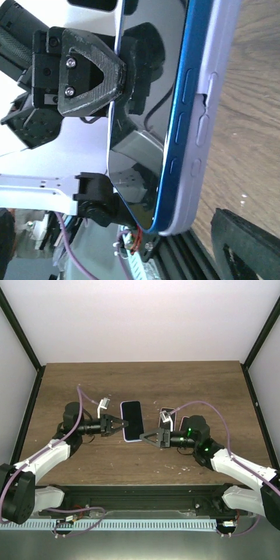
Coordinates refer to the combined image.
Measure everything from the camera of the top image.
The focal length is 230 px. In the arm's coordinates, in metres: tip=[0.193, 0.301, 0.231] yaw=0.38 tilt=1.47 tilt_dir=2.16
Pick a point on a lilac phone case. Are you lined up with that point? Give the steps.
Lilac phone case: pixel (210, 116)
Going straight down, the gripper lands at: (140, 230)
Offset right in the image ~ 0.054 m
Offset up in the image ~ 0.014 m
Image right, in the arm's axes = (cos(yaw), sin(yaw)) = (cos(0.38), sin(0.38)) = (0.929, 0.371)
Image up, in the arm's axes = (-sin(yaw), cos(yaw)) = (-0.371, 0.929)
Move = offset right * image right + offset up * image up = 0.054 * (0.929, 0.371) + 0.014 * (-0.371, 0.929) = (0.045, 0.033) m
Target = tip + move = (0.193, 0.301) + (0.045, 0.033) = (0.238, 0.334) m
Length of the move = sqrt(0.045**2 + 0.033**2) = 0.056 m
Lined up (within 0.02 m)? 0.056 >= 0.02, so no
